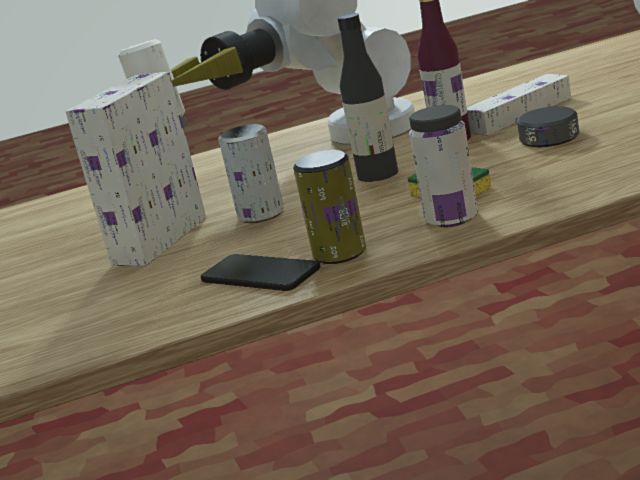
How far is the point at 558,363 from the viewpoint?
92.99 inches

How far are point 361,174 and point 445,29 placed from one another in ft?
0.814

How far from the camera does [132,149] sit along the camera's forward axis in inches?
52.33

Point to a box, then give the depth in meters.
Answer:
(137,167), 1.338 meters

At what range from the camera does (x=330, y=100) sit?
5.007m

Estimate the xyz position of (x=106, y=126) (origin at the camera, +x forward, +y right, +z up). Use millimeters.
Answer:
(1284, -262, 139)

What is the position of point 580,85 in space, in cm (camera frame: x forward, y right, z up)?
(172.2, 42.9, 25.4)

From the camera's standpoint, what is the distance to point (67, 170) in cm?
478.1

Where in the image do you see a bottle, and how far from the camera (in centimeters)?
[365, 106], 144.0 centimeters

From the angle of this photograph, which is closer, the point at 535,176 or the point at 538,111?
the point at 535,176

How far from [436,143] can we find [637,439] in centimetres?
107.4

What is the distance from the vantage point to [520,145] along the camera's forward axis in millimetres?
1500

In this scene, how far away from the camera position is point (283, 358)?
265.1 cm

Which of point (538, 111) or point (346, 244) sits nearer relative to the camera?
point (346, 244)

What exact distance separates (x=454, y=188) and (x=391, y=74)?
44.6cm

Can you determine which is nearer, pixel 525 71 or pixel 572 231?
pixel 572 231

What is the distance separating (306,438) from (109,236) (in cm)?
105.2

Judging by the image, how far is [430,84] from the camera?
1.537m

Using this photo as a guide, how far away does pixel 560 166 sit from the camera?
138.7 centimetres
